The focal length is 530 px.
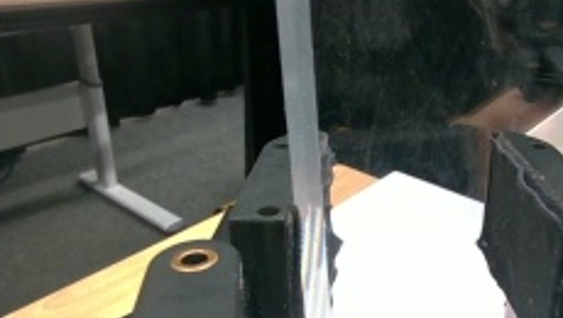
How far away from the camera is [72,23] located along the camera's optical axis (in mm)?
1140

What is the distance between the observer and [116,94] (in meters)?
2.38

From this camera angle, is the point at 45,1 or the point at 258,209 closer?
the point at 258,209

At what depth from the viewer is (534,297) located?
81 mm

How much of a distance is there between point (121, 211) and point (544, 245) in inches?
72.98

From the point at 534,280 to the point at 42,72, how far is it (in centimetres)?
219.5

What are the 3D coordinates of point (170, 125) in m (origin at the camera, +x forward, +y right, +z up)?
(2.487, -0.479, 0.141)

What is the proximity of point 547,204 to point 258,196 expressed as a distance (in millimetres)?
47

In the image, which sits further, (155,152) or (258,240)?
(155,152)

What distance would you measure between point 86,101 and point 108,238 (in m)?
0.43

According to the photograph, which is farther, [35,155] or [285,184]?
[35,155]

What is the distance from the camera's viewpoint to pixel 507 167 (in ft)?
0.31

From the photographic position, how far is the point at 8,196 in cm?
191.5

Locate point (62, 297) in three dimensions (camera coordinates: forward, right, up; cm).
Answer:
(47.2, -18.1, -11.7)

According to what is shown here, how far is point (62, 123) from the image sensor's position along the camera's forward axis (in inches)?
70.79

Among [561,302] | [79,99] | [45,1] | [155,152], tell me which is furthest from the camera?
[155,152]

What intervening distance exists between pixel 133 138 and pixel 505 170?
2.33m

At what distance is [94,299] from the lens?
0.47 metres

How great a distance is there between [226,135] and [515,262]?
2322 mm

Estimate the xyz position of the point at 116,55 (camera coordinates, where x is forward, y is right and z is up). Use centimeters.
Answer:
(232.7, -65.3, 41.6)

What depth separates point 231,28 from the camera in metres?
2.75

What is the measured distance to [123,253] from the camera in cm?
162.5

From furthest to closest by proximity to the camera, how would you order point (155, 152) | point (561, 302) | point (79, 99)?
point (155, 152)
point (79, 99)
point (561, 302)
